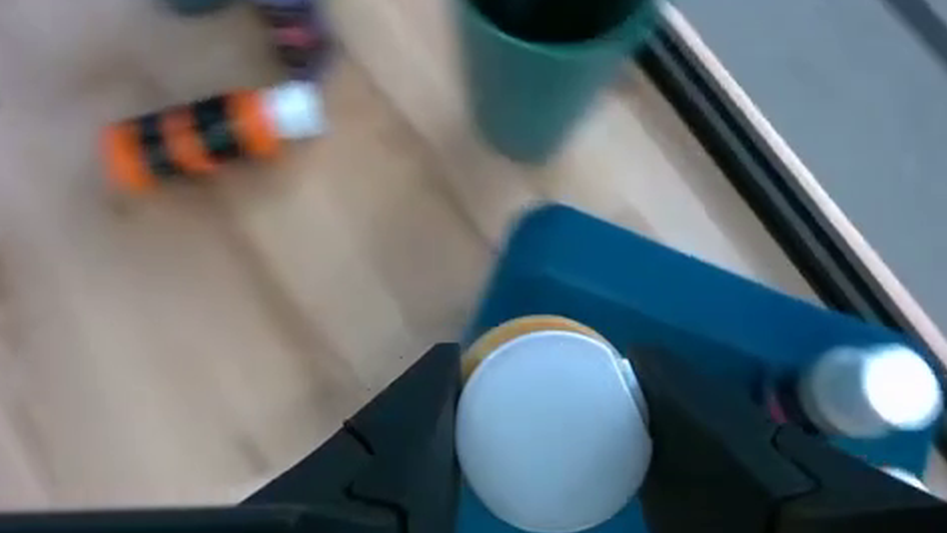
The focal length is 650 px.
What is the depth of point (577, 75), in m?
0.245
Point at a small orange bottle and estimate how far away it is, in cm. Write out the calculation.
Location: (185, 139)
Edge pixels: (104, 162), (322, 108)
Size in the image = √((322 − 104)² + (162 − 108)²) = 225 px
Actual size ≈ 10.4 cm
Depth = focal length × actual size ÷ size in the image = 650 × 10.4 ÷ 225 = 30.0 cm
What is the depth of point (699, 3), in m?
1.370
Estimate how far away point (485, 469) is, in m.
0.086
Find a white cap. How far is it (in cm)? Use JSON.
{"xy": [549, 421], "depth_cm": 8.7}
